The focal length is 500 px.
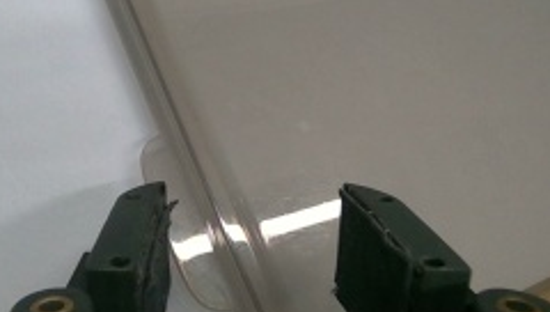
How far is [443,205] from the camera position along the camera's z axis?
5.64 inches

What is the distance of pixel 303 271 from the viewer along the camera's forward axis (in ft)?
0.390

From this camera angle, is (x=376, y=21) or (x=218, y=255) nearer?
(x=218, y=255)

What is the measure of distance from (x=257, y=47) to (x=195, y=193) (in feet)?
0.177

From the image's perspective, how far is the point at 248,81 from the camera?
13.6cm

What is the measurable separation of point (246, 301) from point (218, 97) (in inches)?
2.02

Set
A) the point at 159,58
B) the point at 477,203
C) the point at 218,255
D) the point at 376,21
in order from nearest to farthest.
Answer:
the point at 218,255 < the point at 159,58 < the point at 477,203 < the point at 376,21

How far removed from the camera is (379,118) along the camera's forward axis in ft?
0.491

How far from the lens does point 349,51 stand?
0.162m

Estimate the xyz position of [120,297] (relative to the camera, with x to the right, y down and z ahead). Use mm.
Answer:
(-22, 20, 67)

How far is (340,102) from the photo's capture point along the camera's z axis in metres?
0.146

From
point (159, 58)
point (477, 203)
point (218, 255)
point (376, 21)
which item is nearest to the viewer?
point (218, 255)

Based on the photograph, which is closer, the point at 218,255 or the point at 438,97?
the point at 218,255

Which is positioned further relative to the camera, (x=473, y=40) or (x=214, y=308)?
(x=473, y=40)

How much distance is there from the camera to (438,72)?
174 millimetres

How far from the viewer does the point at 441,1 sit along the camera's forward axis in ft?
0.633

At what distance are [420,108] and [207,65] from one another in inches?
2.67

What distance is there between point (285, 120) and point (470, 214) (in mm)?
60

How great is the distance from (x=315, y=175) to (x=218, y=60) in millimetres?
40

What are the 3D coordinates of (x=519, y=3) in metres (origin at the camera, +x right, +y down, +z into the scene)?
(0.092, -0.057, 0.209)

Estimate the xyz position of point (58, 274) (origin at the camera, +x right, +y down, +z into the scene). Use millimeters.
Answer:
(-57, 31, 122)

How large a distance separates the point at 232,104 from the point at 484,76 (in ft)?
0.319

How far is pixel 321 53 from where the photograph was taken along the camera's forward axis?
6.12 inches
